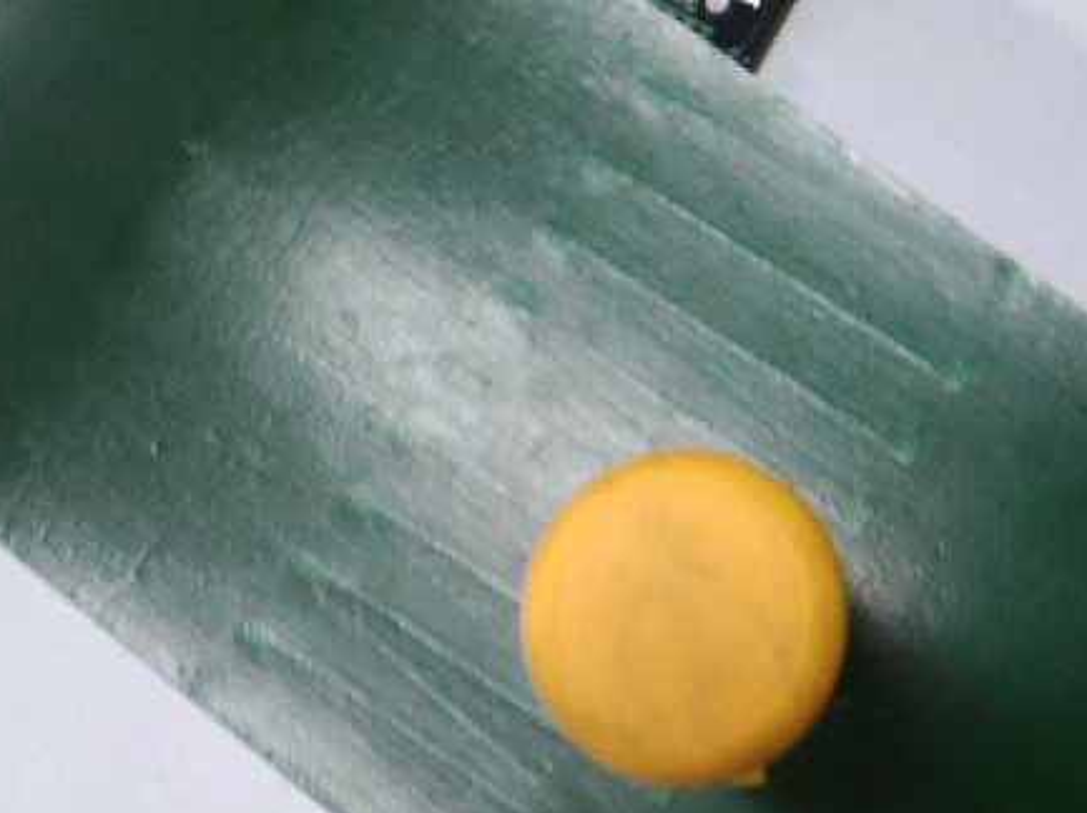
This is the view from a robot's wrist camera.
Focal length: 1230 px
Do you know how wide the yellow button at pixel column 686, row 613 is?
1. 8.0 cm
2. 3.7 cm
2. 3.7 cm
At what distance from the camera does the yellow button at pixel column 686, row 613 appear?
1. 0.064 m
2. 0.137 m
2. 0.137 m
